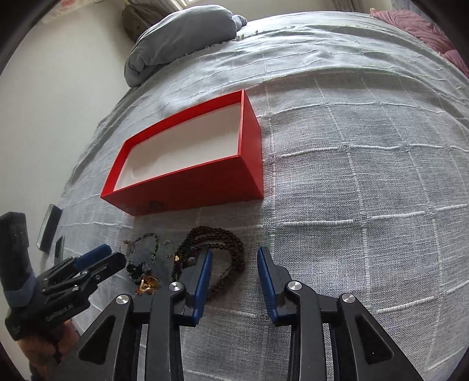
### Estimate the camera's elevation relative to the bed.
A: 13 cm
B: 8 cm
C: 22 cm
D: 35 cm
A

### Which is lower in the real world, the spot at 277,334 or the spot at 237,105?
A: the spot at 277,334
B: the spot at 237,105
A

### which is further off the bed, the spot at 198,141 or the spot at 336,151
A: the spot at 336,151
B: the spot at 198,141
B

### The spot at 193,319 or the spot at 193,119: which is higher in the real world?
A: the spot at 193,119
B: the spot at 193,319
B

